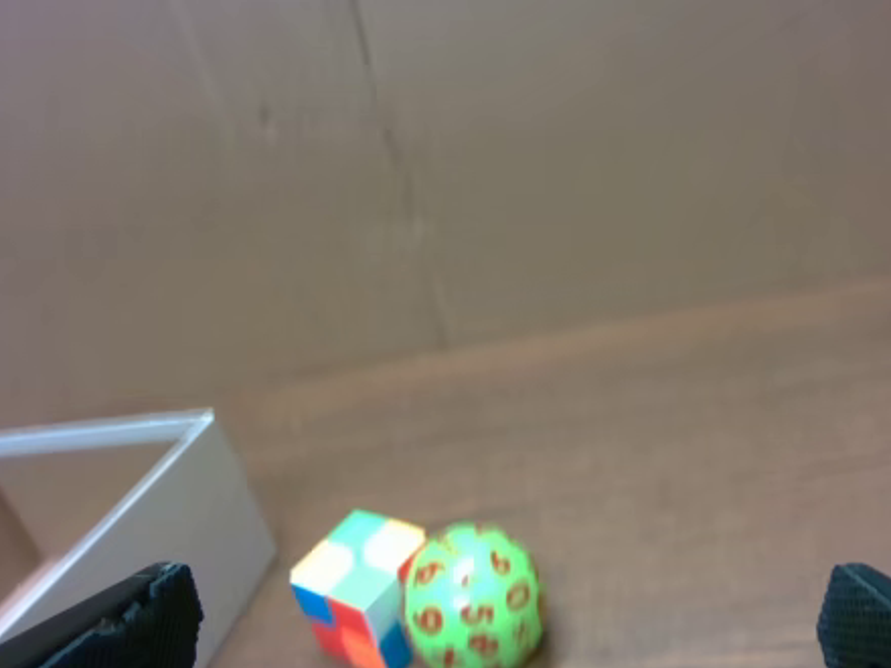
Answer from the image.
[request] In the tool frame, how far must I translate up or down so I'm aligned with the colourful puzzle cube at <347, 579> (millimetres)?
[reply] down by 149 mm
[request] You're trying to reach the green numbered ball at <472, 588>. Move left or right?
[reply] left
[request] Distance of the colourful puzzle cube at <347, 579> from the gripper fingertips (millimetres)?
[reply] approximately 233 mm
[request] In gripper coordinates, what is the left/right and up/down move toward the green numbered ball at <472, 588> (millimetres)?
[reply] left by 12 mm / down by 128 mm
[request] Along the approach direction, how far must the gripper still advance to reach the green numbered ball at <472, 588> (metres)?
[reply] approximately 0.138 m
